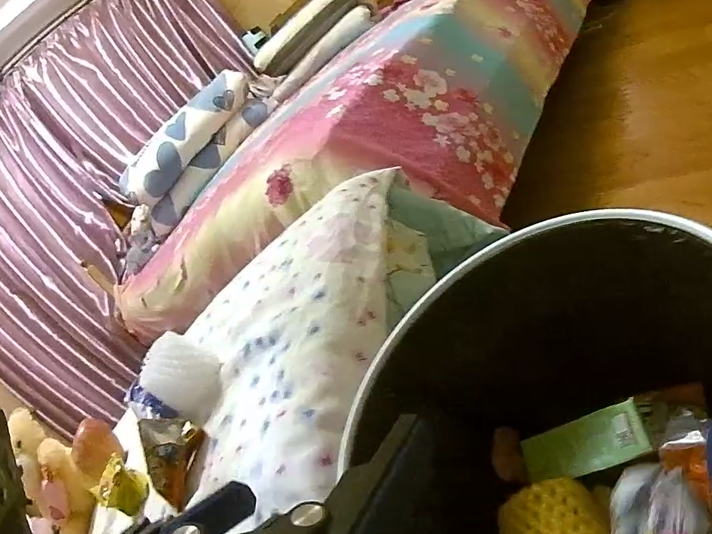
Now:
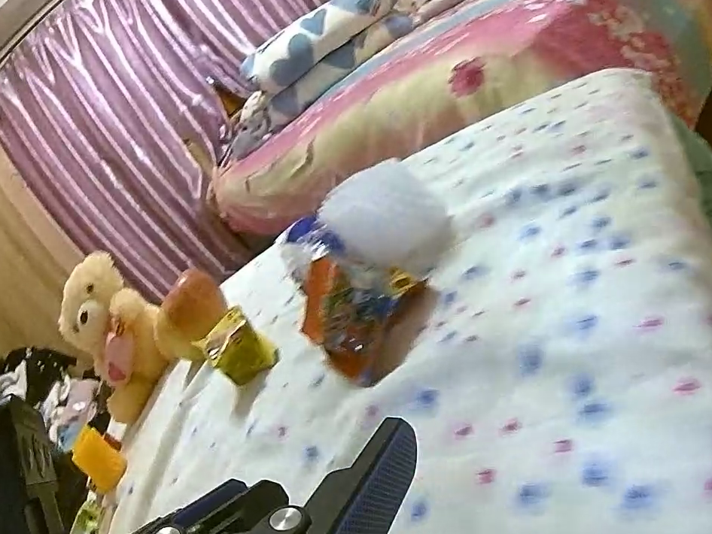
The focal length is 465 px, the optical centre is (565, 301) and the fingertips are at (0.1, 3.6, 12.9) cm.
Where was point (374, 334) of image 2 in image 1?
[180, 476]
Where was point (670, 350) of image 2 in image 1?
[289, 492]
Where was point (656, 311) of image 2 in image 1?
[285, 459]
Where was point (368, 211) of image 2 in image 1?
[159, 379]
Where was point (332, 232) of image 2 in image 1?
[150, 393]
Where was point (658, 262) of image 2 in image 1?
[298, 412]
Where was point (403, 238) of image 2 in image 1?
[187, 396]
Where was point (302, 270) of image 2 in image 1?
[139, 425]
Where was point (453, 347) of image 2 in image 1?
[207, 487]
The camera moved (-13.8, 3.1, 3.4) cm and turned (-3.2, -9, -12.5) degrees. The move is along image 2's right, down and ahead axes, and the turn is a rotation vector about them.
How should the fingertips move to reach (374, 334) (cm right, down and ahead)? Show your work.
In image 1: (180, 476)
Lens distortion: too large to triangulate
Depth by eye ≈ 21.6 cm
Right of the camera ≈ -9.5 cm
Down from the camera ≈ 1.6 cm
From the fingertips = (right, down, depth) - fingertips = (-9.5, 1.6, 21.6) - (0.1, 3.6, 12.9) = (-9.6, -2.0, 8.7) cm
Between the fingers? no
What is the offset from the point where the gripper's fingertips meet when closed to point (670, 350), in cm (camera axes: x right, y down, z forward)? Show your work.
In image 1: (289, 492)
Lens distortion: too large to triangulate
Depth by eye ≈ 14.7 cm
Right of the camera = (x - centre x) × depth / focal length = (670 - 565) × 14.7 / 465 = 3.3 cm
Down from the camera = (y - centre y) × depth / focal length = (350 - 301) × 14.7 / 465 = 1.5 cm
From the fingertips = (right, down, depth) - fingertips = (3.3, 1.5, 14.7) - (0.1, 3.6, 12.9) = (3.2, -2.1, 1.8) cm
Between the fingers? no
